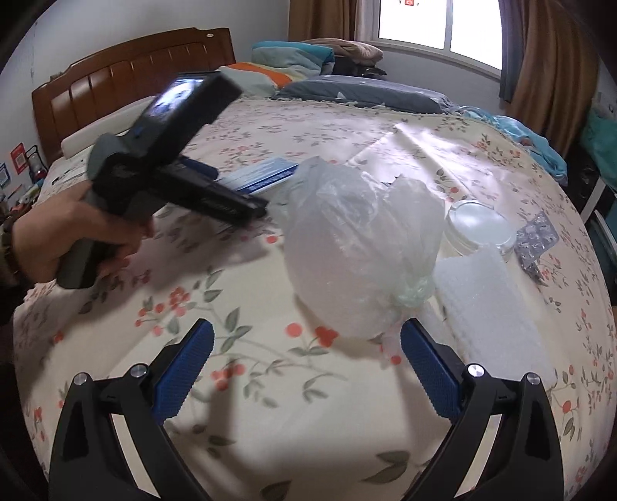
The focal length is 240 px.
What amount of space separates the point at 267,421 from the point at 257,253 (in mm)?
130

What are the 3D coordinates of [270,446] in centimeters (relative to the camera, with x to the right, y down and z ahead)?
(-1.8, 10.0, 9.4)

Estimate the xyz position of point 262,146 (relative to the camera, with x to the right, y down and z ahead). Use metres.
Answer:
(-0.075, -0.190, 0.378)

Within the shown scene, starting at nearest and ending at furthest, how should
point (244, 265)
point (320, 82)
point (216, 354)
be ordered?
point (216, 354)
point (244, 265)
point (320, 82)

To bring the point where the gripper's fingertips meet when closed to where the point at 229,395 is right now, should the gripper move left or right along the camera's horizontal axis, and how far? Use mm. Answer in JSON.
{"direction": "left", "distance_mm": 45}

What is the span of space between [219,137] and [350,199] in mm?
447

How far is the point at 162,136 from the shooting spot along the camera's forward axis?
0.122 meters

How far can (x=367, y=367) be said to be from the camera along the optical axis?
12.7 centimetres

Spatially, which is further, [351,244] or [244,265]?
[244,265]

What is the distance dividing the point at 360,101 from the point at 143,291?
0.777 metres

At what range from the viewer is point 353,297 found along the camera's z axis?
11.9cm

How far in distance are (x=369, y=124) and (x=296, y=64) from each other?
2.647 ft

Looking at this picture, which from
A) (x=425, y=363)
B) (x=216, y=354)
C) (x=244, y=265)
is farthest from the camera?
(x=244, y=265)

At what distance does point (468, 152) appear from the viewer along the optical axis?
40.5 centimetres

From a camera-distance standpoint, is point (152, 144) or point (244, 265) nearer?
point (152, 144)

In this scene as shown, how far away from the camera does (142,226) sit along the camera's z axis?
165mm

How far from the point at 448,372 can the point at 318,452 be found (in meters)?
0.079

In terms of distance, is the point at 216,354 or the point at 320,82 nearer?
the point at 216,354

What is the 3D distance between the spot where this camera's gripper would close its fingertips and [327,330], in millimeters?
24

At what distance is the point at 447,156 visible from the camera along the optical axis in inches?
14.57

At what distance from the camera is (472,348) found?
0.405ft

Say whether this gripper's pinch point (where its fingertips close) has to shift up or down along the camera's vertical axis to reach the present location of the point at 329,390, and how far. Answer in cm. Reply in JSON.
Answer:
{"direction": "down", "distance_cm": 3.9}

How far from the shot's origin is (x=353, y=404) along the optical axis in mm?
111

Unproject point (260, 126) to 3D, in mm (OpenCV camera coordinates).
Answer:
(-103, -295, 480)

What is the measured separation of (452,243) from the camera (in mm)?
198

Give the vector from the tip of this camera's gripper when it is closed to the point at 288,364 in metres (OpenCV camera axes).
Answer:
(-0.011, 0.028, 0.001)

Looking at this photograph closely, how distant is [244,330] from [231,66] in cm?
133.9
